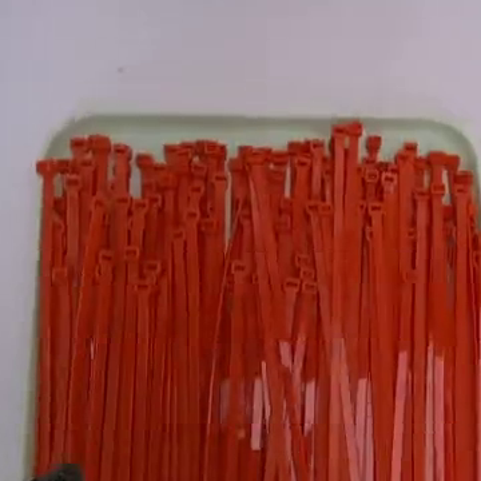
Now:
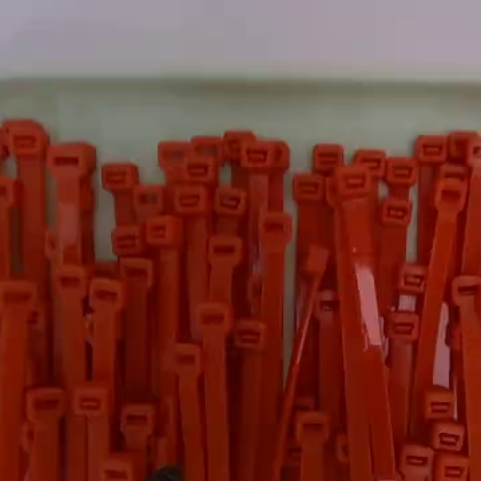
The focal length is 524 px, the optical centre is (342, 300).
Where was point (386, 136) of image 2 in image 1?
[273, 142]
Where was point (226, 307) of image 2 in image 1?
[197, 211]
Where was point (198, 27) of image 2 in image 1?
[183, 97]
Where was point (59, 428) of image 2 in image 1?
[112, 271]
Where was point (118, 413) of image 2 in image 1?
[142, 263]
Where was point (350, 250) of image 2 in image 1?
[256, 188]
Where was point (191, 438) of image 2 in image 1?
[179, 273]
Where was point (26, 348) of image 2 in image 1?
[98, 231]
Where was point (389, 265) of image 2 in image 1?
[275, 196]
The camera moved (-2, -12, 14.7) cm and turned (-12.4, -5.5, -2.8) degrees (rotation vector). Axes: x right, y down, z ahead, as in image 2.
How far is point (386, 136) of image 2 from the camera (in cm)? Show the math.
Match in image 1: (273, 142)
Lens distortion: small
Corrected for the turn = (273, 142) rotated by (12.4, 5.5, 2.8) degrees = (331, 7)
Parallax in y = 7 - 136 = -129 px
Pixels from centre = 7 - 300 = -293 px
Depth = (focal length * move down - pixels from centre * move ahead) / parallax = (524 * (-12) - (-293) * 14.7) / (-129) = (-6288 - (-4307.1)) / (-129) = -1980.9 / (-129) = 15.4 cm
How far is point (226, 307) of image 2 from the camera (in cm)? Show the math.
Match in image 1: (197, 211)
Lens distortion: small
Corrected for the turn = (197, 211) rotated by (12.4, 5.5, 2.8) degrees = (250, 85)
Parallax in y = 85 - 307 = -222 px
Pixels from centre = 85 - 300 = -215 px
Depth = (focal length * move down - pixels from centre * move ahead) / parallax = (524 * (-12) - (-215) * 14.7) / (-222) = (-6288 - (-3160.5)) / (-222) = -3127.5 / (-222) = 14.1 cm
